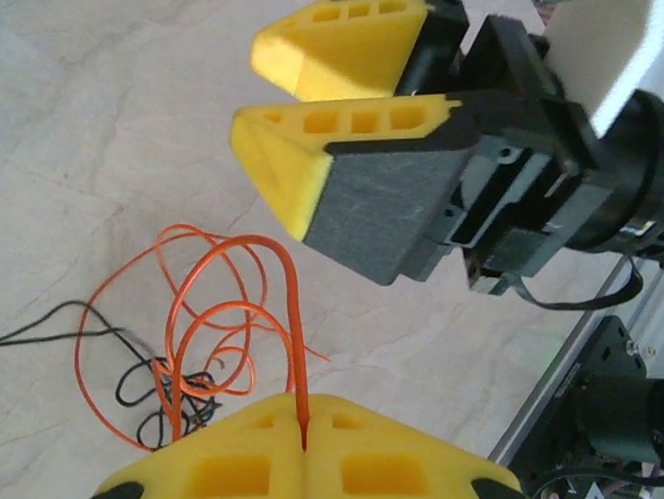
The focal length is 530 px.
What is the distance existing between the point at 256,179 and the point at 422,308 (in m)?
0.245

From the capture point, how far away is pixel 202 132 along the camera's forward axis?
0.301 meters

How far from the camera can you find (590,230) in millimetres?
178

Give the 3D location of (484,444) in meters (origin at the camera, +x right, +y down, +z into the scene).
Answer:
(0.109, 0.140, 0.389)

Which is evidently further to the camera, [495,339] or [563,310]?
[563,310]

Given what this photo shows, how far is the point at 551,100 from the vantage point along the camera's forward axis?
147 millimetres

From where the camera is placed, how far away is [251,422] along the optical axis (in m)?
0.080

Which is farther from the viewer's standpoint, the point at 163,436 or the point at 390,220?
the point at 163,436

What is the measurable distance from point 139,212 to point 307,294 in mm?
112

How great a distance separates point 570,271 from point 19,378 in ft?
1.453

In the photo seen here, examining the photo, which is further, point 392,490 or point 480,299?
point 480,299

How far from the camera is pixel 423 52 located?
18.5 cm

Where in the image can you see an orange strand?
(292, 304)

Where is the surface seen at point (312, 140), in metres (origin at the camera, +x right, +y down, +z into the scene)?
(-0.005, -0.029, 0.137)

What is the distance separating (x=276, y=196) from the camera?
0.499 feet

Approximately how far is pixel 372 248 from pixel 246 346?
0.158 metres

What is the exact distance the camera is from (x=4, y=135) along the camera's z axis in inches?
9.49

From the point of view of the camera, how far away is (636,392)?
407 millimetres
